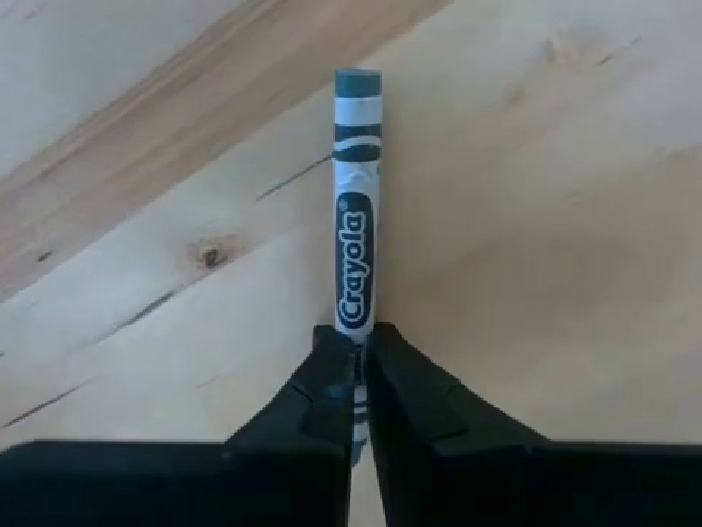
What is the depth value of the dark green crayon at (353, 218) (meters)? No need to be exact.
The z-distance from the camera to the dark green crayon at (353, 218) is 0.08 m.
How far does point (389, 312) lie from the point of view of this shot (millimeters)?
Relative to the camera, point (389, 312) sits at a depth of 99 mm.
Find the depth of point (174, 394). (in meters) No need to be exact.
Point (174, 394) has a depth from the camera of 0.11 m.
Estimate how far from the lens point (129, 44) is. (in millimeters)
Relative to the camera, point (129, 44) sits at a depth of 78 mm.
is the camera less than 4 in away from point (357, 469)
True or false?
False.
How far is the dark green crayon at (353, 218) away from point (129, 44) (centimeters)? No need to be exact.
The Euclidean distance from the dark green crayon at (353, 218) to point (129, 44) measures 5 cm.
